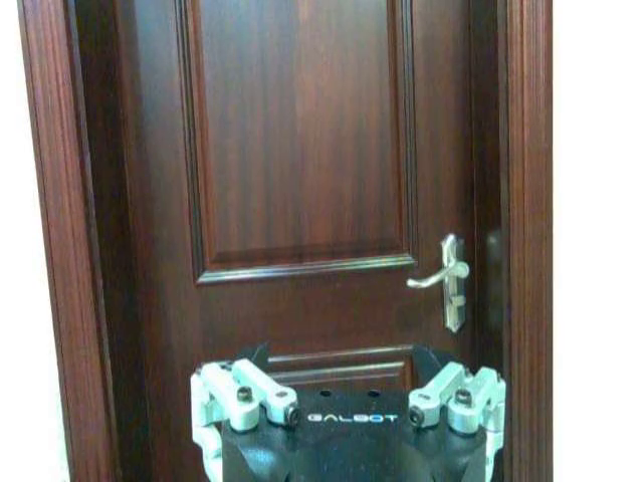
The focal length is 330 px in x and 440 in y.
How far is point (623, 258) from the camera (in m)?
0.549
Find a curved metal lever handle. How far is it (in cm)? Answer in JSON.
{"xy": [458, 268], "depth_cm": 59.5}
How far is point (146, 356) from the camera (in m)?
0.644
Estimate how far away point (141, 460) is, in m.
0.619
